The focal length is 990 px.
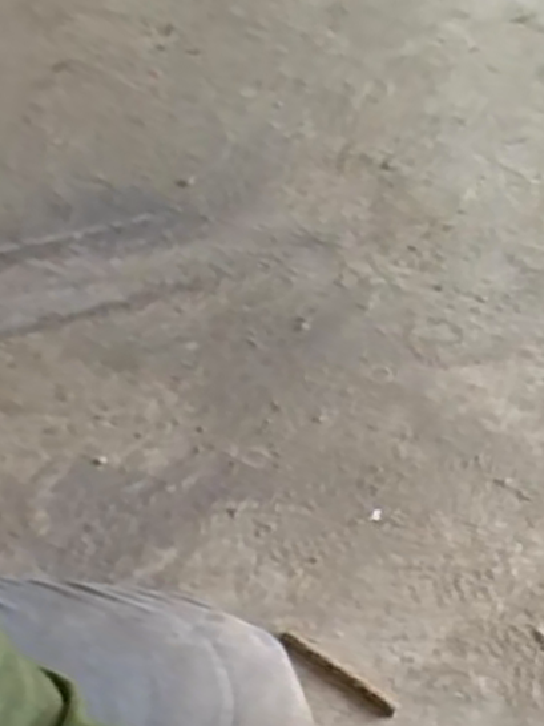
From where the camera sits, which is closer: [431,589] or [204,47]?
[431,589]

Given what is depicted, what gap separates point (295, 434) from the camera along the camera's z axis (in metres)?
0.926

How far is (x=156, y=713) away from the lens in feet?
1.420

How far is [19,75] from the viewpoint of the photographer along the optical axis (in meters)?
1.379

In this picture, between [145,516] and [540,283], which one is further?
[540,283]

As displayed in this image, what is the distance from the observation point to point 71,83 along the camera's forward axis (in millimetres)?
1318

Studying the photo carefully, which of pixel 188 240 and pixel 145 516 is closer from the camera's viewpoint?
pixel 145 516

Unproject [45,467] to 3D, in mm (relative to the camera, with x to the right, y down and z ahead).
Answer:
(-199, 94, 905)

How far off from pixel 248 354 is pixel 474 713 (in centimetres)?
41.8

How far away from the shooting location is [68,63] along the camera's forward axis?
1.346m

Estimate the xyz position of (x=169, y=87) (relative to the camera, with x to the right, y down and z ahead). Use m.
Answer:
(-0.132, -0.363, 1.342)

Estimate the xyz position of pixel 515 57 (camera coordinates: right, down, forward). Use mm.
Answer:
(342, -428, 1379)

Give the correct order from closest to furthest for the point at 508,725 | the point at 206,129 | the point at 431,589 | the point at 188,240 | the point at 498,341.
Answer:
the point at 508,725 → the point at 431,589 → the point at 498,341 → the point at 188,240 → the point at 206,129

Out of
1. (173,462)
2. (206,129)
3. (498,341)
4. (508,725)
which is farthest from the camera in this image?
(206,129)

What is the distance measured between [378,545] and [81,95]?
0.761m

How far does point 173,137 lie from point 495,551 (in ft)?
2.260

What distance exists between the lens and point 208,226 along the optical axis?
112.6cm

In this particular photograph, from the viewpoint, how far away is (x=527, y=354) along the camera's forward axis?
3.246ft

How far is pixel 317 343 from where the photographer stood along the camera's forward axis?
3.268ft

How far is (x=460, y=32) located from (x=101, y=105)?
517 millimetres

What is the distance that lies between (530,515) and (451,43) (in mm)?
798

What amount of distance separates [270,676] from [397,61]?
3.496 feet

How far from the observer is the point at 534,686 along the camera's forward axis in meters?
0.743
